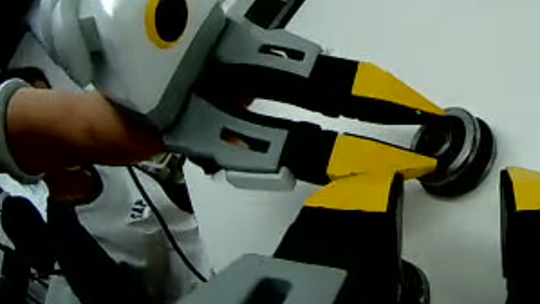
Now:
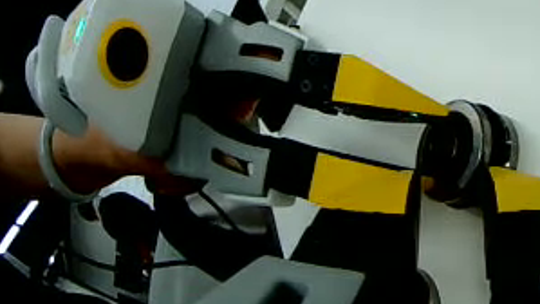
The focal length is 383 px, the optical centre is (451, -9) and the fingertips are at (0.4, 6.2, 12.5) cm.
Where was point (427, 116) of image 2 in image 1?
[428, 115]
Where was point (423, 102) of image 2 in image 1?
[426, 104]
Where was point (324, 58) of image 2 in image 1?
[340, 63]
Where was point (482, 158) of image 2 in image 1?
[468, 158]
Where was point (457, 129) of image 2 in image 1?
[452, 128]
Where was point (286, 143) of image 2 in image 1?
[305, 127]
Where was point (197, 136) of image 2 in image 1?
[204, 116]
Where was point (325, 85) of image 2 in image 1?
[345, 83]
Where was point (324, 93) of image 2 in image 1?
[343, 88]
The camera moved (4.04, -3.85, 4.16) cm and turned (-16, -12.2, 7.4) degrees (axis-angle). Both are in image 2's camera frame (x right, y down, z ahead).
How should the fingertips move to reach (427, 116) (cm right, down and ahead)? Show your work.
Same point in image 1: (428, 115)
Lens distortion: small
With the camera's turn undone = (428, 115) rotated by (16, 12.2, -7.4) degrees = (518, 1)
Shift in y = 1 - 116 = -115 px
Pixels from centre = 1 - (-9) = 10 px
Depth = (focal length * move down - pixels from centre * move ahead) / shift = (383 * (-3.85) - 10 * 4.16) / (-115) = (-1474.55 - 41.6) / (-115) = -1516.15 / (-115) = 13.2 cm
Right of the camera: about -0.9 cm
Down from the camera: about 4.5 cm
From the fingertips = (right, down, depth) - fingertips = (-0.9, 4.5, 13.2) - (0.4, 6.2, 12.5) = (-1.3, -1.7, 0.7) cm
Between the fingers? maybe
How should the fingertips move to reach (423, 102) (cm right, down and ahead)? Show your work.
Same point in image 1: (426, 104)
Lens distortion: small
With the camera's turn undone = (426, 104) rotated by (16, 12.2, -7.4) degrees = (515, -9)
Shift in y = -9 - 102 = -111 px
Pixels from centre = -9 - (-9) = 0 px
Depth = (focal length * move down - pixels from centre * move ahead) / shift = (383 * (-3.85) - 0 * 4.16) / (-111) = (-1474.55 - 0) / (-111) = -1474.55 / (-111) = 13.3 cm
Right of the camera = (x - centre x) * depth / focal length = (423 - 451) * 13.3 / 383 = -1.0 cm
Down from the camera = (y - centre y) * depth / focal length = (102 - (-9)) * 13.3 / 383 = 3.9 cm
From the fingertips = (right, down, depth) - fingertips = (-1.0, 3.9, 13.3) - (0.4, 6.2, 12.5) = (-1.4, -2.3, 0.8) cm
Between the fingers? no
